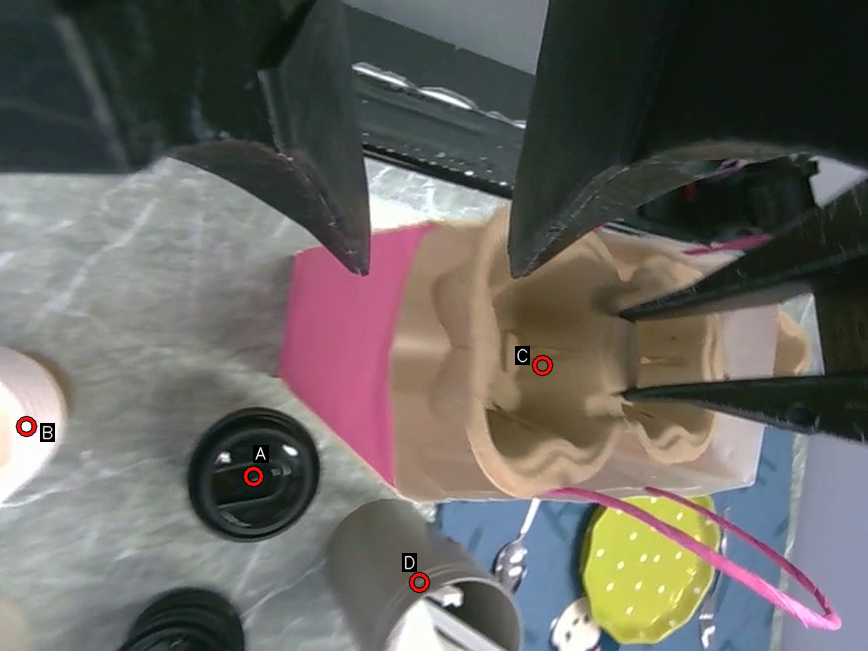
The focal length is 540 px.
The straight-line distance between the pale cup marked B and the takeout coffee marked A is 13.3 cm.
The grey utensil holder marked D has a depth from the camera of 35.3 cm.
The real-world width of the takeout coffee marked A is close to 8.5 cm.
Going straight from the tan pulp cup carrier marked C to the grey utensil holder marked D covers 19.6 cm.
